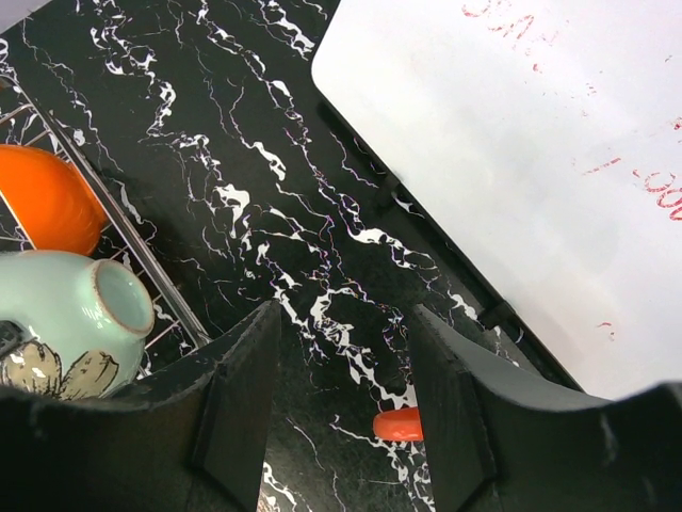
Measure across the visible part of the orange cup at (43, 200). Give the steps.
True size ≈ 5.9 cm
Endpoints: (17, 218), (80, 176)
Size in the image = sqrt((80 - 17)^2 + (218 - 176)^2) = 76 px
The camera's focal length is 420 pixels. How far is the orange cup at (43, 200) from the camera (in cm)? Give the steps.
Distance = focal length * true size / size in the image = 420 * 5.9 / 76 = 32.6 cm
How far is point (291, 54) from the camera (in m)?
0.448
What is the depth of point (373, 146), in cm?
38.3
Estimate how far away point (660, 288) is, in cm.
26.9
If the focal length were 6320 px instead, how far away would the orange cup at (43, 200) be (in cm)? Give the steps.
Distance = focal length * true size / size in the image = 6320 * 5.9 / 76 = 490.6 cm
